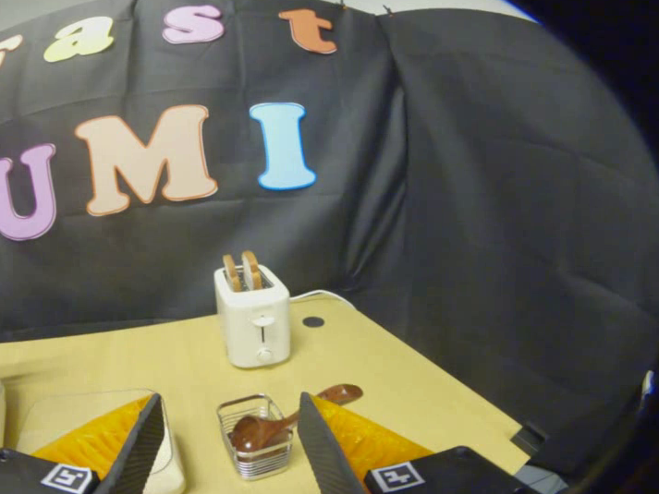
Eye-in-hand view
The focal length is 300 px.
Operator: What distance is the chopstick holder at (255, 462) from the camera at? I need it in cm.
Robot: Close to 25.3cm.
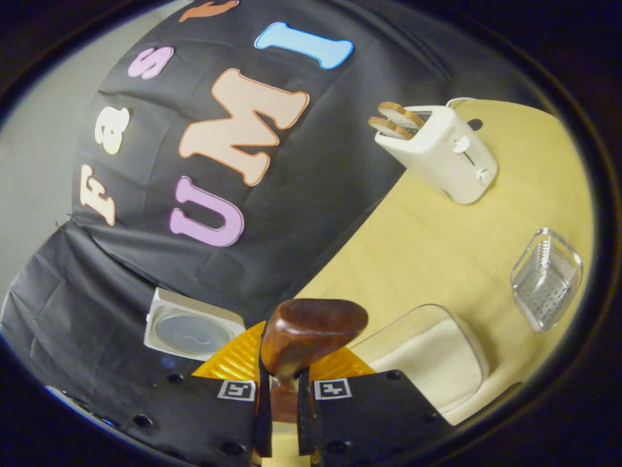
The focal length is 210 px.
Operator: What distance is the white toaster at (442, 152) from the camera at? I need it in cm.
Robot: Close to 24.5cm.
